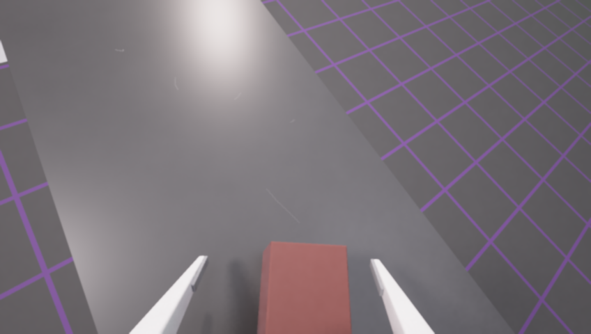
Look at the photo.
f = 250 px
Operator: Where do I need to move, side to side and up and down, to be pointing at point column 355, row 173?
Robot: Right 4.8 cm, up 1.7 cm
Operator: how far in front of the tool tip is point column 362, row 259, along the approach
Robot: 2.9 cm
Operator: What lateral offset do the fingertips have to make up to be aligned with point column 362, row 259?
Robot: Right 4.7 cm
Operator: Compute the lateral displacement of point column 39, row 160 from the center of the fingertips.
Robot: Left 15.2 cm
